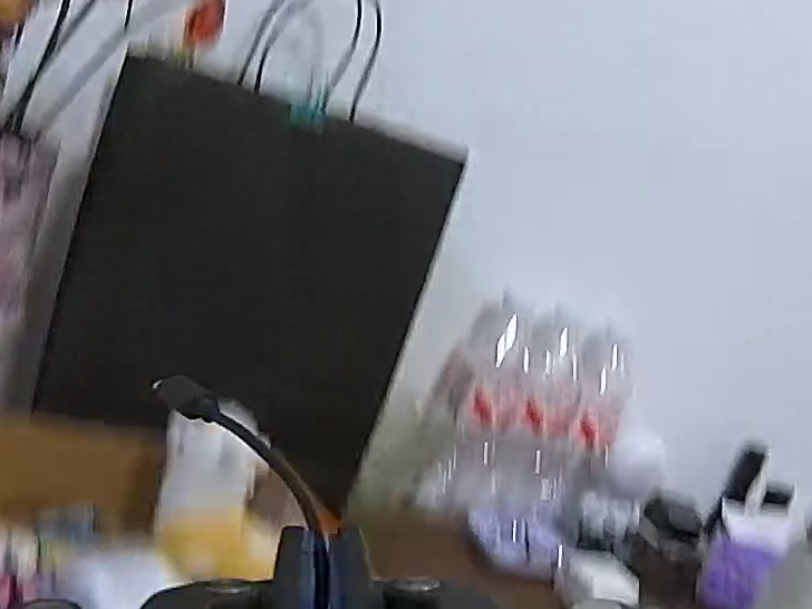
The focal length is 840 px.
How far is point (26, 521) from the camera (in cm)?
53.2
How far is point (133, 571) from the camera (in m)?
0.45
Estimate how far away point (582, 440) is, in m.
0.79
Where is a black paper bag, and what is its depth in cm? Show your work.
Location: (252, 247)
Endpoints: (75, 226), (406, 331)
Span in the image = √((406 - 75)² + (331 - 226)²) = 347 px
Actual span ≈ 25.0 cm
Depth = focal length × actual span / span in the image = 840 × 25.0 / 347 = 60.5 cm
